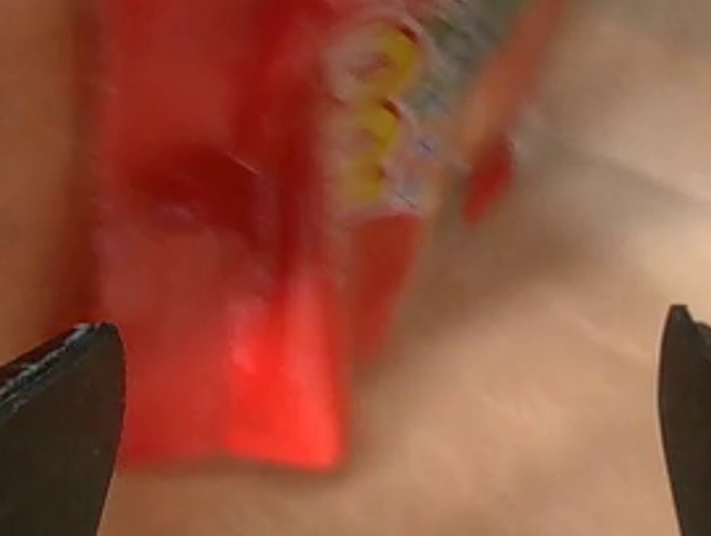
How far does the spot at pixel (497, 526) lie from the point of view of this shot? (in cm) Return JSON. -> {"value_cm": 27.0}
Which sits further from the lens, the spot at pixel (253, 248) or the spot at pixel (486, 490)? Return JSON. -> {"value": "spot at pixel (486, 490)"}
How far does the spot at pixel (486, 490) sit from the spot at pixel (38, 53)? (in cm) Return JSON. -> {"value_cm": 16.9}
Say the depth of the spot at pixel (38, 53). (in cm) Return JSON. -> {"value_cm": 16.9}
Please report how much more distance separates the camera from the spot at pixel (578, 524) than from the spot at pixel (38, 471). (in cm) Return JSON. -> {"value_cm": 15.0}
